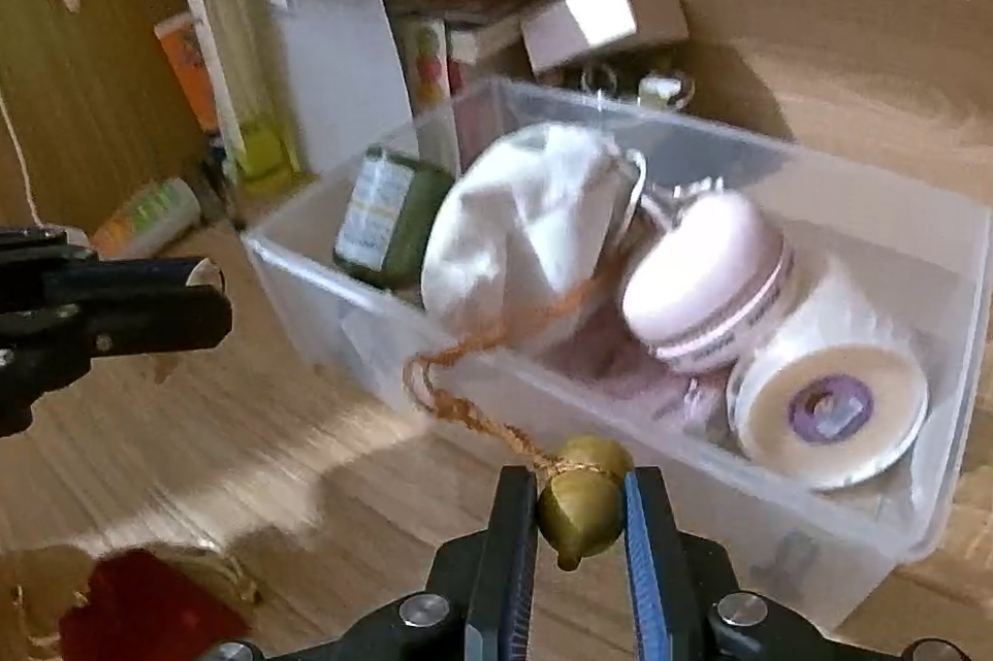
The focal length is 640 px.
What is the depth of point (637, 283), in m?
0.202
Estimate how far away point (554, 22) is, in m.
0.323
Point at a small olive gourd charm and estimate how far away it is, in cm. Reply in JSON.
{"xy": [580, 504], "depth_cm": 11.6}
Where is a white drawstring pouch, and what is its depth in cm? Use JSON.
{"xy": [545, 202], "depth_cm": 18.9}
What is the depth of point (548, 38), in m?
0.330
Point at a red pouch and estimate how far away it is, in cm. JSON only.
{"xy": [145, 621], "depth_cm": 17.1}
